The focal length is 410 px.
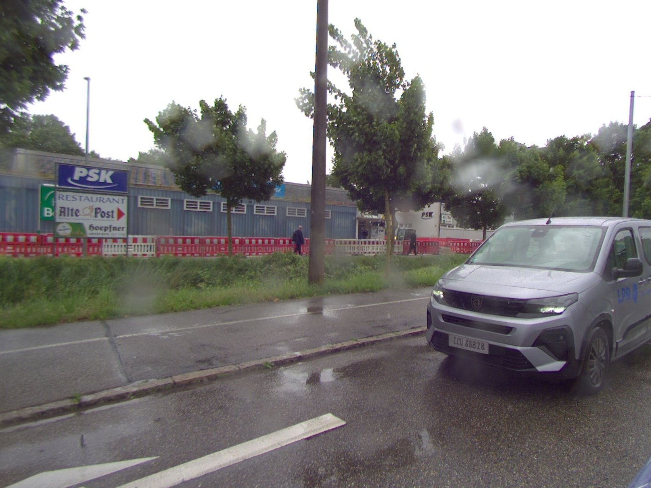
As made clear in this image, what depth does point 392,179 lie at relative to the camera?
1208 cm

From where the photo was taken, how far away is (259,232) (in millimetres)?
35234

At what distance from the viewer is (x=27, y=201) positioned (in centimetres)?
2563

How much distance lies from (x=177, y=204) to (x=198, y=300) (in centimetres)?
2486

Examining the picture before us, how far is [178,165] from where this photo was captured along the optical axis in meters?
15.7

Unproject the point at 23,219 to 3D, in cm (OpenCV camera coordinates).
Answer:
(-1803, -143, 2556)

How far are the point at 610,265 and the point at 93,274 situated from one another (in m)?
13.1

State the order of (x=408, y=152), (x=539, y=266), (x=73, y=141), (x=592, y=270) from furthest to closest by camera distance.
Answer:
(x=73, y=141), (x=408, y=152), (x=539, y=266), (x=592, y=270)

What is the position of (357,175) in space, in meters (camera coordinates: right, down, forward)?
(0.92, -1.90, 11.66)

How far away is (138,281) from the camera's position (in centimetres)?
1330

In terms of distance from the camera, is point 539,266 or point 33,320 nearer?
point 539,266

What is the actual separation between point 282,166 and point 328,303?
10.6 metres

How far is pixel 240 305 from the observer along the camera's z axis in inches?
327

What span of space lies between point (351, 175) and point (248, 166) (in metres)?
5.63

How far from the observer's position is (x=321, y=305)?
27.1ft

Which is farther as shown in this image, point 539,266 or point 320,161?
point 320,161

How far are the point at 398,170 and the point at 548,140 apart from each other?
29694mm

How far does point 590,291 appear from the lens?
149 inches

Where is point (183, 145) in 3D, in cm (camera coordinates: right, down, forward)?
(-576, -386, 1698)

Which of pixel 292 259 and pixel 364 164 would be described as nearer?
pixel 364 164

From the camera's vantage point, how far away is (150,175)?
31.8 metres

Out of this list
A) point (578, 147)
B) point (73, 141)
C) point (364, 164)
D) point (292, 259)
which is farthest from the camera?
point (73, 141)

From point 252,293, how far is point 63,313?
3.38m
